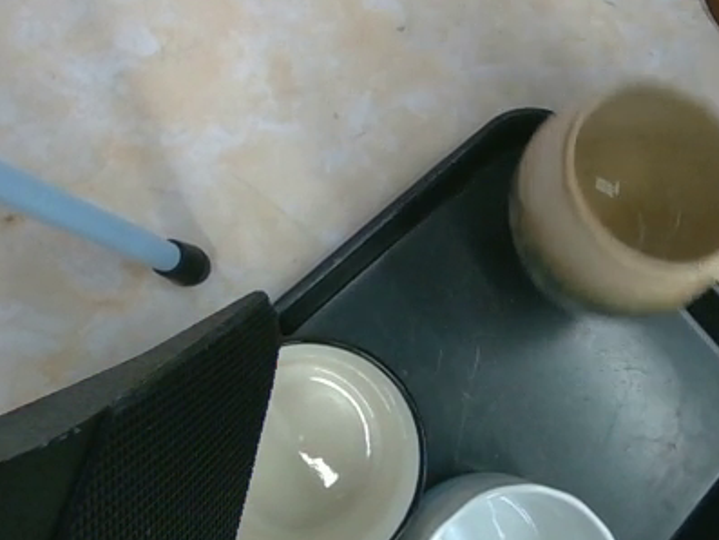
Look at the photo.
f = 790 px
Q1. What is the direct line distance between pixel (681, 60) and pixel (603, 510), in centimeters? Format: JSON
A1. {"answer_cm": 26}

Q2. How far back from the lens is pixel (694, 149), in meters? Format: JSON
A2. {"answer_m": 0.33}

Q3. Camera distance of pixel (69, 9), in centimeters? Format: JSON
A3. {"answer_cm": 41}

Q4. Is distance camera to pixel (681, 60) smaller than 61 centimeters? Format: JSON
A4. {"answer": true}

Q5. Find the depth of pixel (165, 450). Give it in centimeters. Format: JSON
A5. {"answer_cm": 11}

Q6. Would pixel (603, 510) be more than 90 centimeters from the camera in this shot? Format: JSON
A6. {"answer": false}

